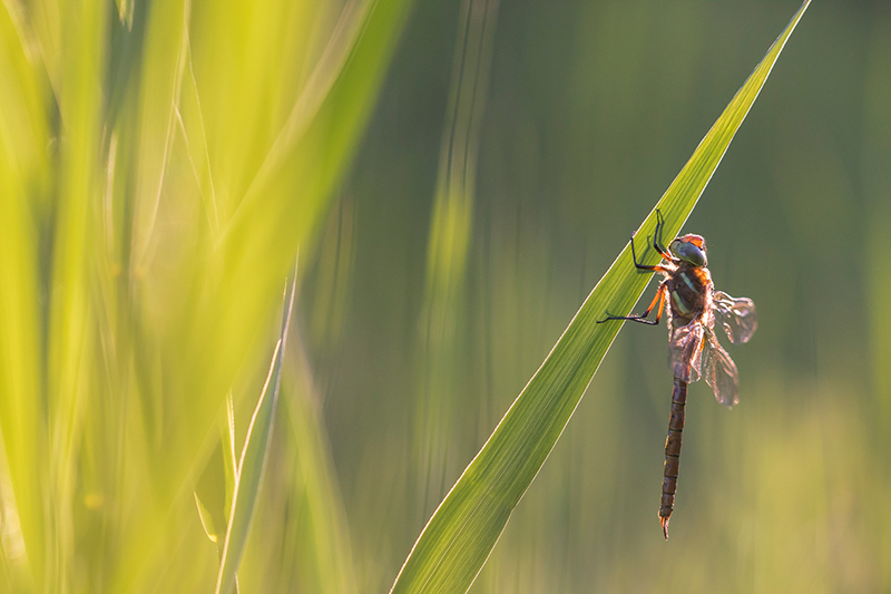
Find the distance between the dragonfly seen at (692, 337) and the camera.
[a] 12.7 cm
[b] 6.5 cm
[a]
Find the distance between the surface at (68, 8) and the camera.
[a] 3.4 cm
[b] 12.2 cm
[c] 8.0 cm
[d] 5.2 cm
[d]
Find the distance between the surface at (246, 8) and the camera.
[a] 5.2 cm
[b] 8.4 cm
[a]
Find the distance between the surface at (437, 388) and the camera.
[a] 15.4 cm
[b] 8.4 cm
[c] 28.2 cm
[b]
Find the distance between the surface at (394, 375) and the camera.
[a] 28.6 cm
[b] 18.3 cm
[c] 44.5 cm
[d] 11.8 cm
[b]
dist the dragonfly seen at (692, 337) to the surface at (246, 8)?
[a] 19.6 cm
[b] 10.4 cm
[b]
